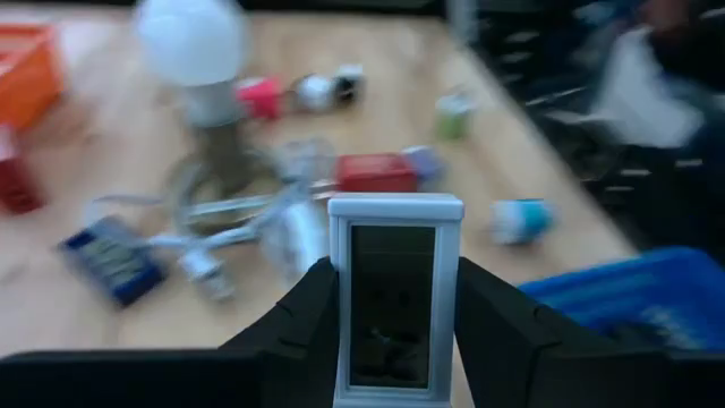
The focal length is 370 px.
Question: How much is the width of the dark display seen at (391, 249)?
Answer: 0.8 in

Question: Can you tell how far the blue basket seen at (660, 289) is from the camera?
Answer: 8.9 in

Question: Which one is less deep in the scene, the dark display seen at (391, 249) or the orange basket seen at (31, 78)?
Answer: The dark display

